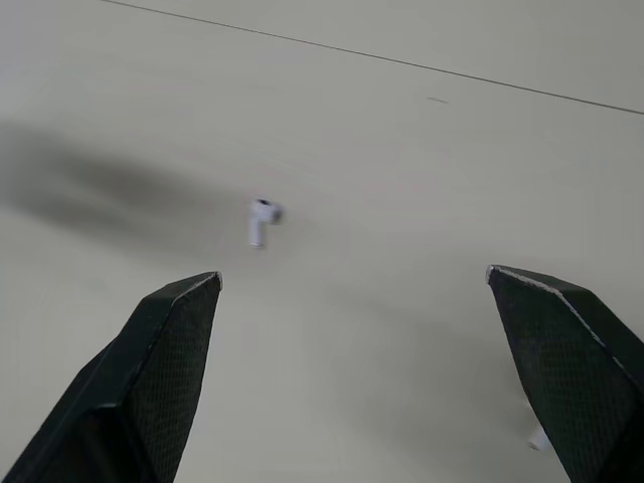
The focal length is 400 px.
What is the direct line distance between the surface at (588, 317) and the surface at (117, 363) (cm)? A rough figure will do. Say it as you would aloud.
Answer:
Eight centimetres.
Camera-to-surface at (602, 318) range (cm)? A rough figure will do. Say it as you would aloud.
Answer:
Seven centimetres.
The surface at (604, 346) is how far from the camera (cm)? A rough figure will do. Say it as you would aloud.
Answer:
Six centimetres.
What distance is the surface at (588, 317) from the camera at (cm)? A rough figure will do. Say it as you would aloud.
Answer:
Seven centimetres.
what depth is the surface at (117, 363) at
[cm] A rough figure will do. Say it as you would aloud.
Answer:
Six centimetres.
